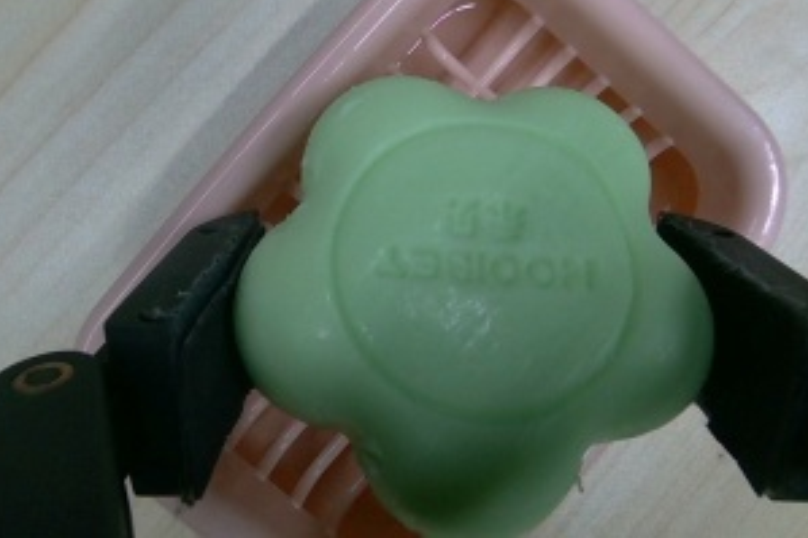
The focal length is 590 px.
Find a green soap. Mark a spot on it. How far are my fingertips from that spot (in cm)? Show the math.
Where the fingertips would meet: pixel (458, 247), depth: about 11.2 cm
Green soap: pixel (474, 323), depth: about 6.7 cm
Forward = object depth - fingertip depth = 6.7 - 11.2 = -4.5 cm
Right of the fingertips: about -0.2 cm
Down from the fingertips: about 0.6 cm
Distance = sqrt(forward^2 + right^2 + down^2) = sqrt((-4.5)^2 + (-0.2)^2 + 0.6^2) = 4.5 cm
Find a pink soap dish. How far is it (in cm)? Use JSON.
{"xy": [495, 17], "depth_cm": 12.5}
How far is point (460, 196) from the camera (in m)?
0.069
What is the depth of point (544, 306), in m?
0.067
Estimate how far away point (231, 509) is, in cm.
10.2
